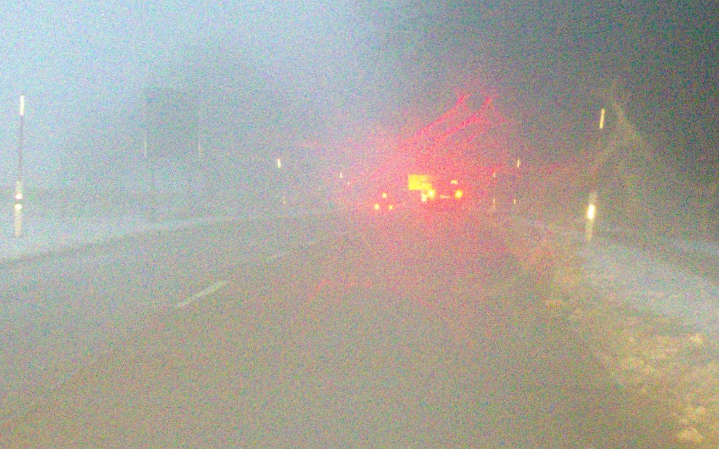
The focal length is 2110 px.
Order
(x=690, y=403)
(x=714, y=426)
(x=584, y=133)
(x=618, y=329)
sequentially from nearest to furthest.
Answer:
(x=714, y=426), (x=690, y=403), (x=618, y=329), (x=584, y=133)

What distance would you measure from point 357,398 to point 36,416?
1.92 metres

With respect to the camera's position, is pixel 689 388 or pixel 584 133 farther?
pixel 584 133

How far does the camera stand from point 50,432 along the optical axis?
10.8 metres

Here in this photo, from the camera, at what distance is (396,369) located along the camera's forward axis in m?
13.8

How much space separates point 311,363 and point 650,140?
19.8 metres

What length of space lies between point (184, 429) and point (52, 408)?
1031 millimetres

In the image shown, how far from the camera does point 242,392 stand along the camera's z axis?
490 inches

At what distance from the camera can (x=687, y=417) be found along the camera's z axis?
1144 cm

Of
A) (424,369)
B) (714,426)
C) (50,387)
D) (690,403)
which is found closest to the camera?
(714,426)

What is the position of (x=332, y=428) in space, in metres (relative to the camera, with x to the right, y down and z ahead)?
(-0.14, 1.05, 11.00)

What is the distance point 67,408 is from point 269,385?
65.6 inches

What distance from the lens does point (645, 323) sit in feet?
52.7

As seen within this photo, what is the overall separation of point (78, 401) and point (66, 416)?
2.60ft

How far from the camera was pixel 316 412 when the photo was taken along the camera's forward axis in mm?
11799

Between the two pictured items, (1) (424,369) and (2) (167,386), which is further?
(1) (424,369)

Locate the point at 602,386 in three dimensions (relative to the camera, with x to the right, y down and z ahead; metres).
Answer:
(1.50, 1.00, 13.13)

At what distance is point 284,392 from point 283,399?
0.31 metres

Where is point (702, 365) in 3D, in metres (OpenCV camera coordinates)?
(2.23, 0.91, 13.82)

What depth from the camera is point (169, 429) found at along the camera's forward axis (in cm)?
1106

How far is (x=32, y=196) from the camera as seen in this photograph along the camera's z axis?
3308cm

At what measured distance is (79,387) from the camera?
1285cm
